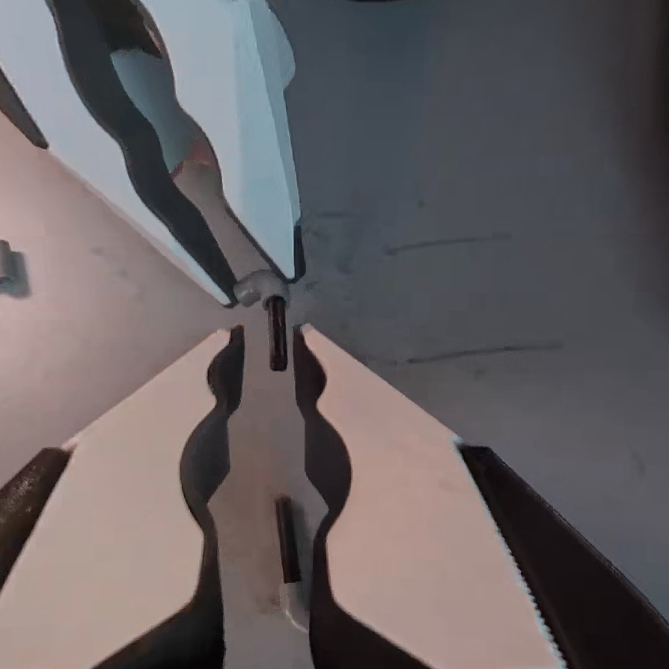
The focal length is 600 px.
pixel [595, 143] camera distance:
0.203 metres.
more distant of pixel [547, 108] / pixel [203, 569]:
Pixel [547, 108].
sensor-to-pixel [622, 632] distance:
0.069 metres.
